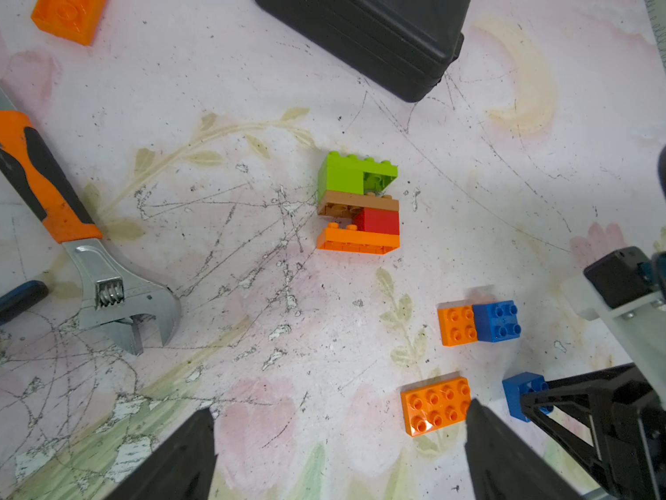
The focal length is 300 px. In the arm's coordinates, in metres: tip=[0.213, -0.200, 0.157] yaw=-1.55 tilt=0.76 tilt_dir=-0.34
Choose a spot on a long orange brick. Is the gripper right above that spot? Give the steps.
Long orange brick: pixel (435, 406)
Going straight down, the gripper lands at: (282, 371)
Gap right in the image: about 0.128 m
Gap up in the image: about -0.031 m
Image right, in the arm's axes = (cos(yaw), sin(yaw)) = (cos(-1.55), sin(-1.55)) = (0.021, -1.000)
Image up, in the arm's axes = (-sin(yaw), cos(yaw)) = (1.000, 0.021)
Move = gap right * image right + gap up * image up = 0.128 * (0.021, -1.000) + (-0.031) * (1.000, 0.021) = (-0.028, -0.129) m
Target = tip + move = (0.213, -0.200) + (-0.028, -0.129) = (0.185, -0.329) m
Distance to move = sqrt((-0.028)^2 + (-0.129)^2) = 0.132 m
Lined up (within 0.02 m)? 0.132 >= 0.02, so no
